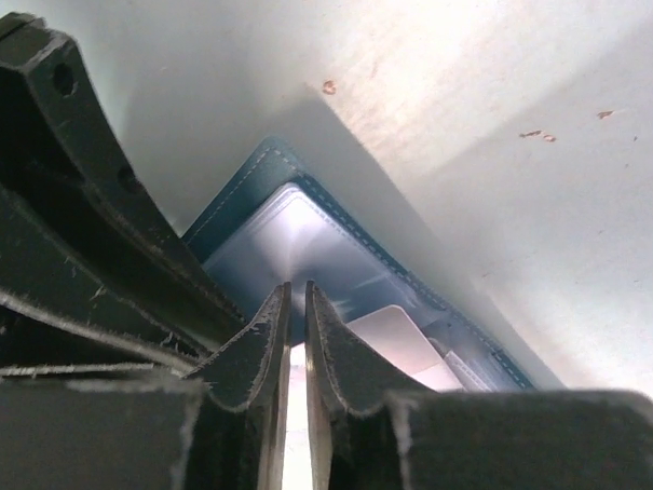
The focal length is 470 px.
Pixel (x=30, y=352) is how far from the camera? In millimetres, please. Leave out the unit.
132
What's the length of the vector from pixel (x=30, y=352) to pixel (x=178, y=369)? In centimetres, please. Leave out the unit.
4.3
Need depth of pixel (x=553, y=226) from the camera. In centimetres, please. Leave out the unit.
13.0
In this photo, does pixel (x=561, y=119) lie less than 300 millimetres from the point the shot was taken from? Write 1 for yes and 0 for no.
1
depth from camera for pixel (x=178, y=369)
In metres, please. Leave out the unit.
0.140
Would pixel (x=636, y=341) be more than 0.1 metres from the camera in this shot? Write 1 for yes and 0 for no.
1
